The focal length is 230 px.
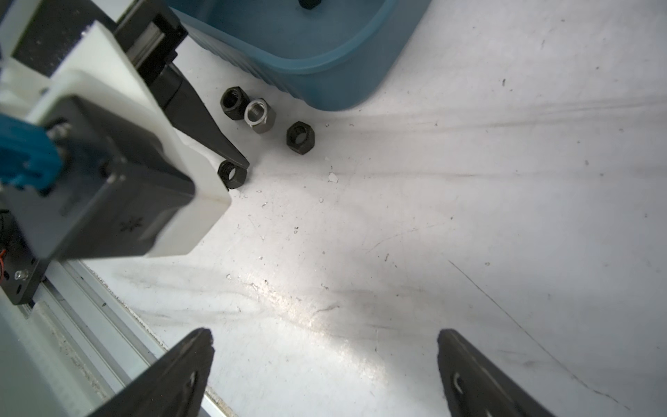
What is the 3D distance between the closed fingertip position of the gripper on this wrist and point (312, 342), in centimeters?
8.0

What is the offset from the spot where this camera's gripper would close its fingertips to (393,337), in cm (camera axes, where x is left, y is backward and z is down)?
(-4.4, -5.6, 2.7)

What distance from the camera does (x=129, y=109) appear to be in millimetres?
76

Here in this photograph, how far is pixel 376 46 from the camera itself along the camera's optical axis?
139 mm

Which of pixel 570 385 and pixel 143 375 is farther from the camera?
pixel 570 385

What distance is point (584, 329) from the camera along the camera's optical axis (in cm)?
12.4

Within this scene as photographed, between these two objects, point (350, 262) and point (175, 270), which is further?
point (175, 270)

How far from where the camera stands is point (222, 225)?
205 mm

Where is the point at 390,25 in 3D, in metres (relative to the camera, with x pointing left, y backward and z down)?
(-0.039, -0.136, -0.100)

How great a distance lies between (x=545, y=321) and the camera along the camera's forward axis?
130mm

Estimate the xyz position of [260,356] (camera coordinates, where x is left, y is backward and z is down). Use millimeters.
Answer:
(48, -175, 103)

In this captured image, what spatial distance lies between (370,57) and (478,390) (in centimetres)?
15.7

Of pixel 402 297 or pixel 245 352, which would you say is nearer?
pixel 402 297

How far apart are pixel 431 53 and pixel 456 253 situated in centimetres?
13.9

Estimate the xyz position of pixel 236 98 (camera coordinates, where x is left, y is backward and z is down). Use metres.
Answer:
(0.083, -0.218, -0.096)

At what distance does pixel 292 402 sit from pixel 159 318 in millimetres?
138

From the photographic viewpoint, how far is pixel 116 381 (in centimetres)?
20.9

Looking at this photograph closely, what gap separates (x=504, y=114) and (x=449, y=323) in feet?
0.431

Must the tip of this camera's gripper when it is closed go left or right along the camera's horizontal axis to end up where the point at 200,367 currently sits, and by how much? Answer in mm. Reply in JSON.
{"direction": "left", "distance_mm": 48}

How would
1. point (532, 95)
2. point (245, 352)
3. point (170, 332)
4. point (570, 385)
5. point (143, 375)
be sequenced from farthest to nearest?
1. point (170, 332)
2. point (245, 352)
3. point (532, 95)
4. point (570, 385)
5. point (143, 375)

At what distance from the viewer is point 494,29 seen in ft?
0.543

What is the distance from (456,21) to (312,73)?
12.5cm

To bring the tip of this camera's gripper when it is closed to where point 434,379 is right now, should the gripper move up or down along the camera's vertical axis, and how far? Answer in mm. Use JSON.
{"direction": "down", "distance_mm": 45}

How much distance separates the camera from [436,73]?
0.565 ft

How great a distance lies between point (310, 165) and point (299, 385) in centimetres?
15.0

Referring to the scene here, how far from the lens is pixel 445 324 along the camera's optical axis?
143mm

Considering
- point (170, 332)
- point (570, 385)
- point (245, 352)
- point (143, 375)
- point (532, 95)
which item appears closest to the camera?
point (143, 375)
